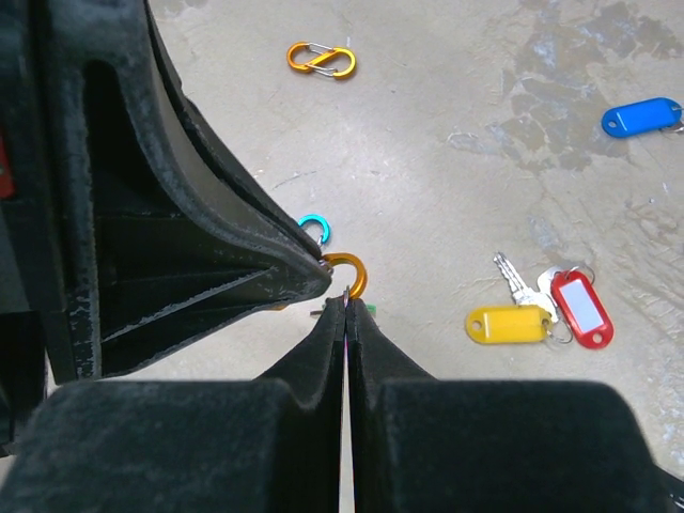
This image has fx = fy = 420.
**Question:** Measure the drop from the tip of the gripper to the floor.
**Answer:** I'd estimate 11.5 cm.

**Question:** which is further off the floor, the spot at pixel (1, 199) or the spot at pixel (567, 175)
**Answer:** It's the spot at pixel (1, 199).

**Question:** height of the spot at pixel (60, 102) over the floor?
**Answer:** It's 22.3 cm up.

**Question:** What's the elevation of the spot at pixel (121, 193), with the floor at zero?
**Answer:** Its height is 19.9 cm.

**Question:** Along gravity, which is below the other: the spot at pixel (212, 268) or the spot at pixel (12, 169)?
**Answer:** It's the spot at pixel (212, 268).

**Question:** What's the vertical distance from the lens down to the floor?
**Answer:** The camera is at 26.4 cm.

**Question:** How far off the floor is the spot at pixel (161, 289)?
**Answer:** Its height is 16.3 cm.

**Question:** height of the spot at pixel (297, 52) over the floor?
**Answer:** Its height is 0.0 cm.

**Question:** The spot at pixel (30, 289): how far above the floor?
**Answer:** It's 20.4 cm up.

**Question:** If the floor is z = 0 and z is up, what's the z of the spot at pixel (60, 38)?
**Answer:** It's 22.8 cm up.

